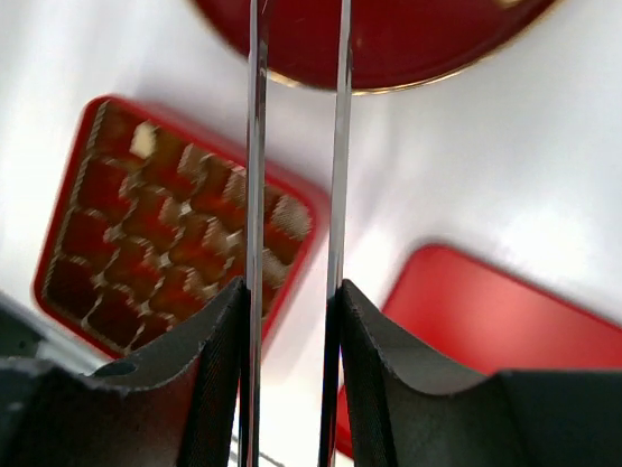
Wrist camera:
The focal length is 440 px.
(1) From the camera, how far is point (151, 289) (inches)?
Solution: 13.1 inches
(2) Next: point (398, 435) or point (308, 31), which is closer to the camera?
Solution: Point (398, 435)
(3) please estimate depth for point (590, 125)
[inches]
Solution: 10.7 inches
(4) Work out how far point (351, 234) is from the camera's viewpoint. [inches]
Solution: 12.7 inches
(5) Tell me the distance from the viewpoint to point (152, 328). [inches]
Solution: 13.3 inches
